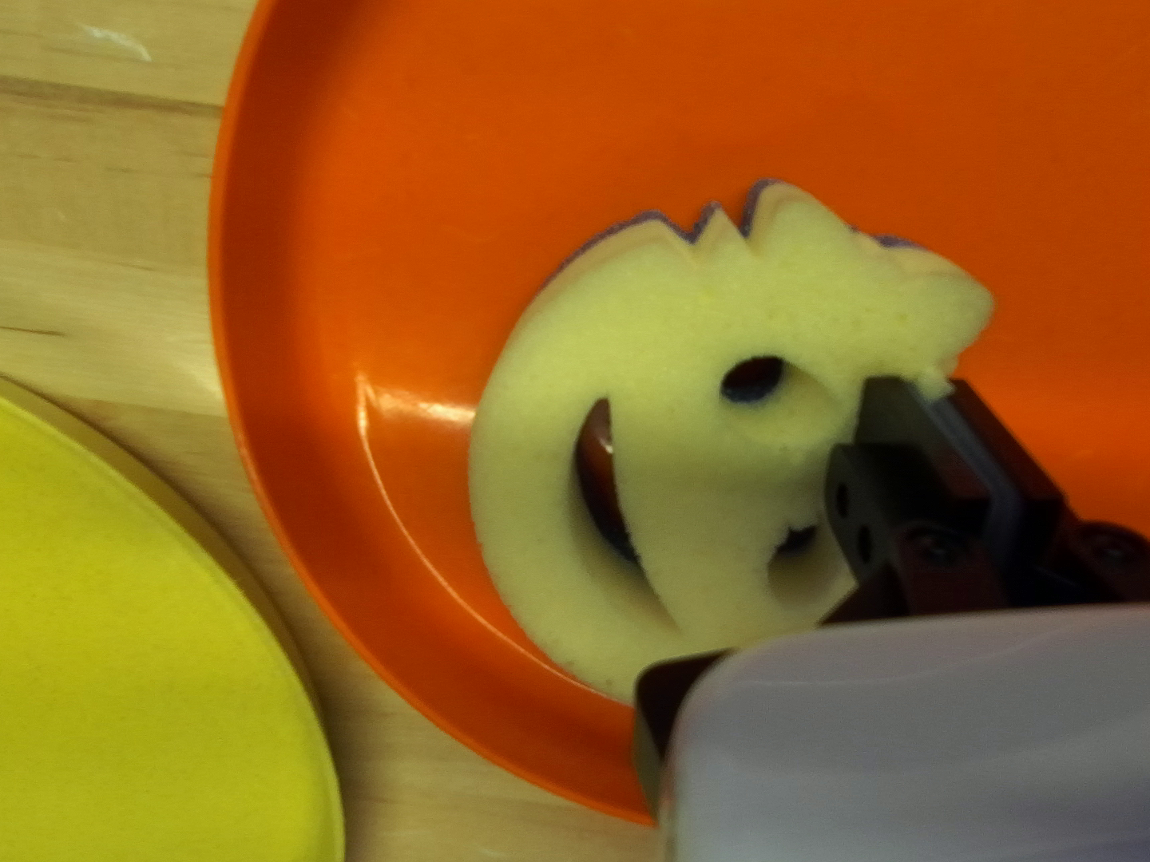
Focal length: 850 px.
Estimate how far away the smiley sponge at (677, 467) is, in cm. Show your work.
Physical span ≈ 10.7 cm
Opposite edges: (573, 675), (814, 198)
Apparent span = sqrt((814 - 573)^2 + (675 - 198)^2) = 534 px
Depth = focal length * physical span / apparent span = 850 * 10.7 / 534 = 17.0 cm
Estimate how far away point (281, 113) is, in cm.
16.2
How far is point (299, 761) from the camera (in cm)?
23.3
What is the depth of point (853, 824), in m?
0.06
